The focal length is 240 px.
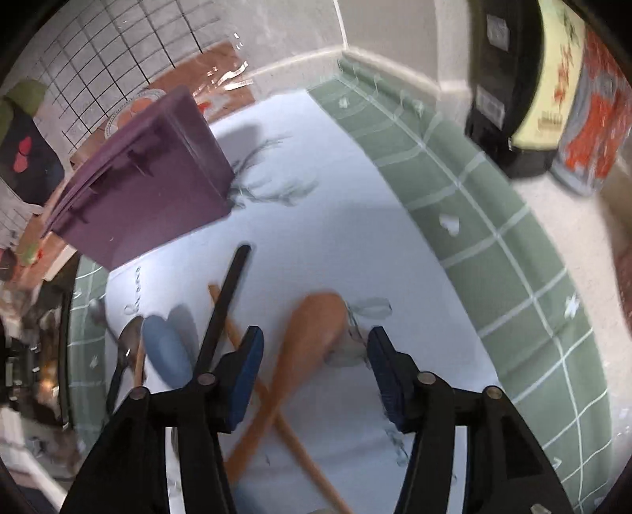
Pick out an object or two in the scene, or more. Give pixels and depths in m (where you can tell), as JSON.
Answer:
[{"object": "red-labelled bottle", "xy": [593, 119]}, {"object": "wooden spoon", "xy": [316, 320], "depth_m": 0.119}, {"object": "blue spoon", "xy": [166, 352], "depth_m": 0.130}, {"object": "holder", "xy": [146, 190], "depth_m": 0.140}, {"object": "wooden chopstick", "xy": [237, 336]}, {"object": "green-edged mat", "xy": [494, 257], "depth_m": 0.125}]

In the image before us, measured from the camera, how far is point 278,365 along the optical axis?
0.398ft

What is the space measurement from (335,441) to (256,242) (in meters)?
0.139

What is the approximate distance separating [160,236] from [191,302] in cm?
7.7

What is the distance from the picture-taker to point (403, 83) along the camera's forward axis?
0.166 meters

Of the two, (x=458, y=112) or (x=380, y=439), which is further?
(x=458, y=112)

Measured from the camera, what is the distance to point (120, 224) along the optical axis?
15.9cm

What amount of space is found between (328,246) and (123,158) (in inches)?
5.98

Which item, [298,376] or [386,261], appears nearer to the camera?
[298,376]

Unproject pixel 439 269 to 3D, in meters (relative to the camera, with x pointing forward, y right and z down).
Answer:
(0.133, 0.075, 0.001)

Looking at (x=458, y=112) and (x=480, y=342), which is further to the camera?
(x=458, y=112)

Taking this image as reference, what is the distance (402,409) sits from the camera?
0.067 metres

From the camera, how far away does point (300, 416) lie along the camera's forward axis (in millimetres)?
114

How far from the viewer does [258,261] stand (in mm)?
164

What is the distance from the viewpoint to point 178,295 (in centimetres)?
16.8

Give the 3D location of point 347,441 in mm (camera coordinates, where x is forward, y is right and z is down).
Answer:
(102, 17, 90)

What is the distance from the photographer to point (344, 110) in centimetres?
22.6

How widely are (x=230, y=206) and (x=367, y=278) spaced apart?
0.127m
